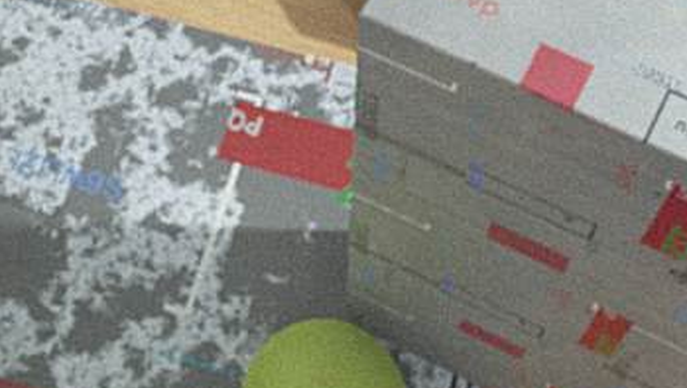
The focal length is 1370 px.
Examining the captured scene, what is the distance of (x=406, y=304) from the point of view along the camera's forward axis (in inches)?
24.51

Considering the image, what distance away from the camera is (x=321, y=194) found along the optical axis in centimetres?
72.0

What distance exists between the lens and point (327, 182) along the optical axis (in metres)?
0.723

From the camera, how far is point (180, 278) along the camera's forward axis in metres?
0.702

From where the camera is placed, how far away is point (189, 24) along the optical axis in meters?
0.759

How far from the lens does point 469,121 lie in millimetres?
433

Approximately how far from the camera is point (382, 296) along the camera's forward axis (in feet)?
2.064
